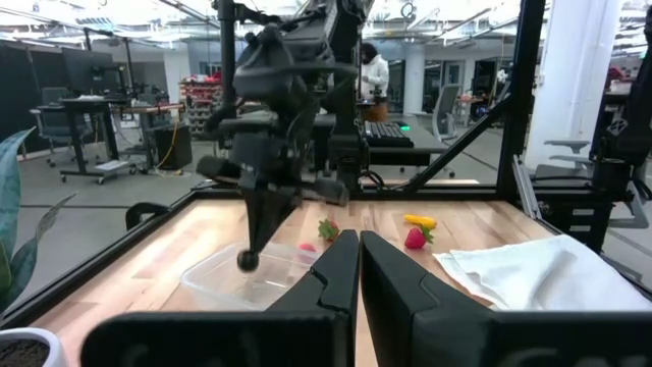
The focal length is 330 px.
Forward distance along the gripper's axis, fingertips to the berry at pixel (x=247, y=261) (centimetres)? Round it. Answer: 26 centimetres
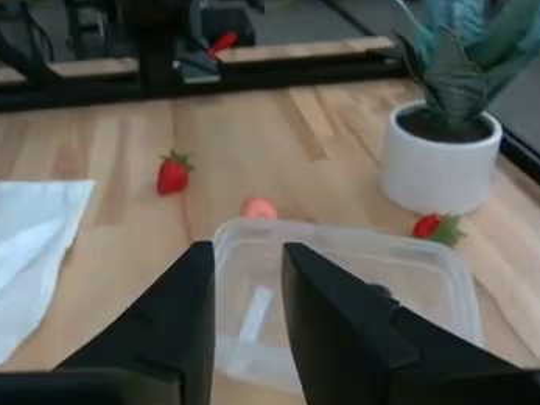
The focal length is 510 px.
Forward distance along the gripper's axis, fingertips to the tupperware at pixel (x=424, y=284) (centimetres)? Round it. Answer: 21 centimetres
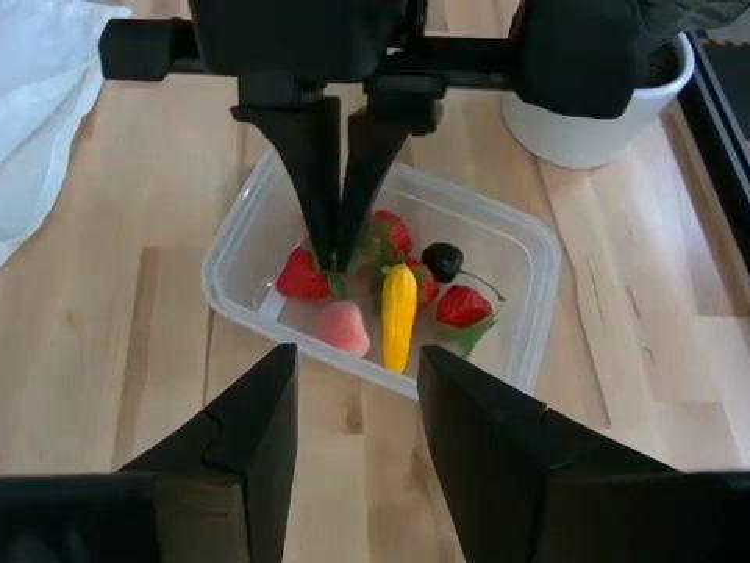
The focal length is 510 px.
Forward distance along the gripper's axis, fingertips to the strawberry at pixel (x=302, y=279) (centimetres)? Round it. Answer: 18 centimetres
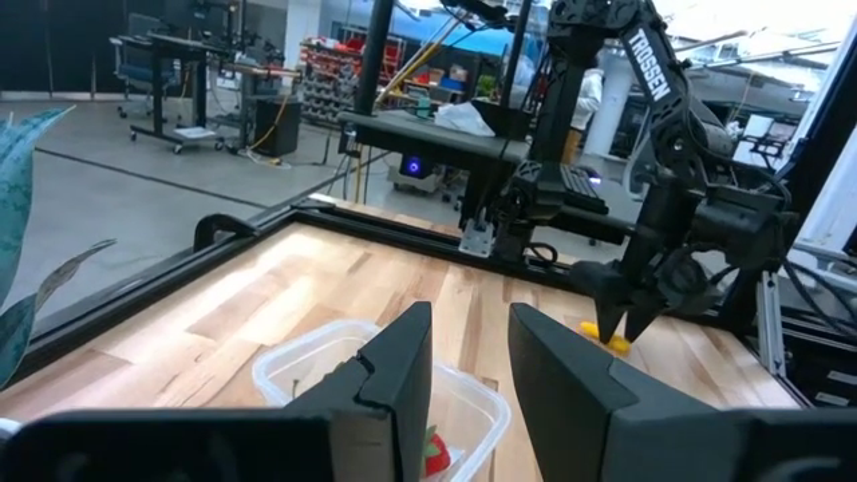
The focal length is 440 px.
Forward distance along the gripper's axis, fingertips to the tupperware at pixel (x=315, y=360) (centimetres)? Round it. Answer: 20 centimetres
